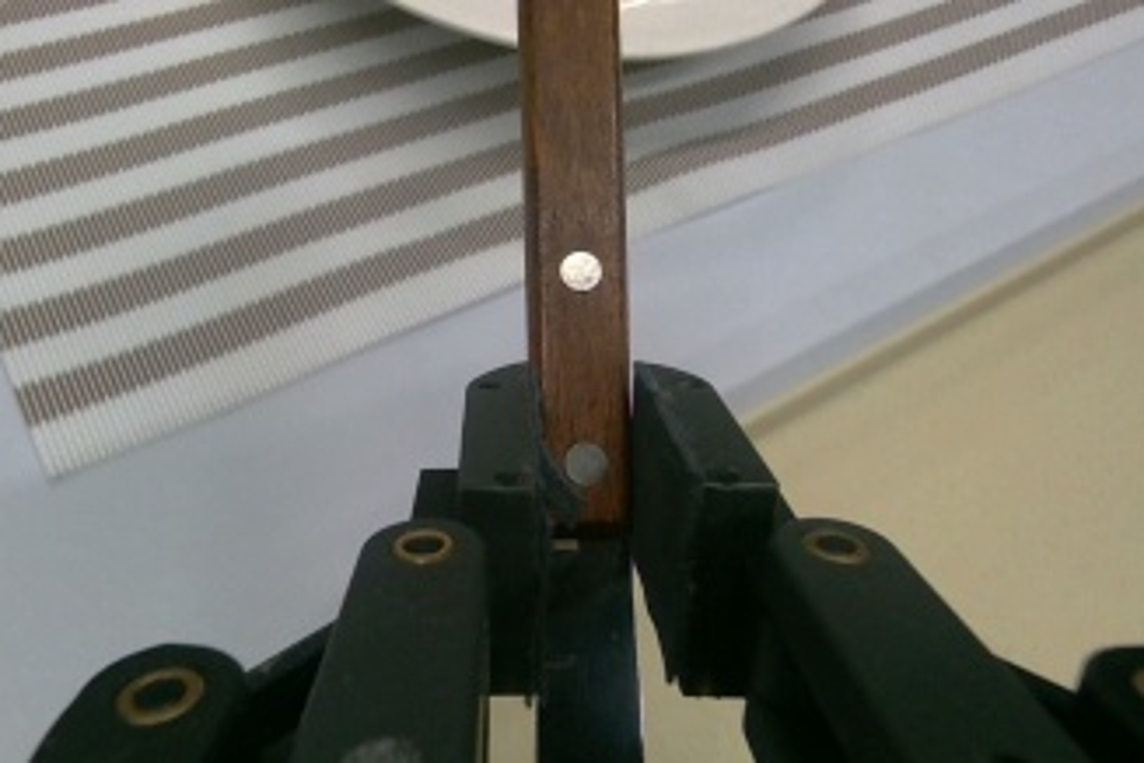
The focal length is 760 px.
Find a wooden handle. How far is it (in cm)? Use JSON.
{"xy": [565, 211], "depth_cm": 10.2}
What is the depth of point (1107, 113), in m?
0.28
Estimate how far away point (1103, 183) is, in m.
0.27
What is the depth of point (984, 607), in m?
0.19
